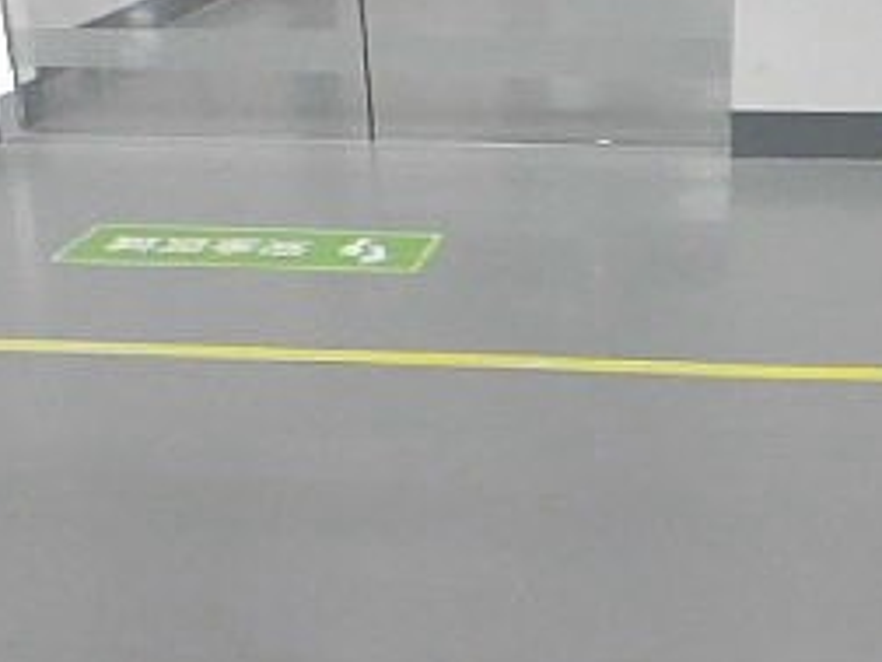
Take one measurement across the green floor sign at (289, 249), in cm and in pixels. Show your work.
Real size ~ 72.2 cm
Edges: (71, 245), (432, 252)
Apparent size = sqrt((432 - 71)**2 + (252 - 245)**2) = 361 px
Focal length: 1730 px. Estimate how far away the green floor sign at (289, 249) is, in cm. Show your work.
Depth = focal length * real size / apparent size = 1730 * 72.2 / 361 = 346.0 cm
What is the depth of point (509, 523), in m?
2.251
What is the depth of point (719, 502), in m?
2.306
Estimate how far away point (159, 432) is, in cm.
255.8
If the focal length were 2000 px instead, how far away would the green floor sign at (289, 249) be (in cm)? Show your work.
Depth = focal length * real size / apparent size = 2000 * 72.2 / 361 = 400.0 cm
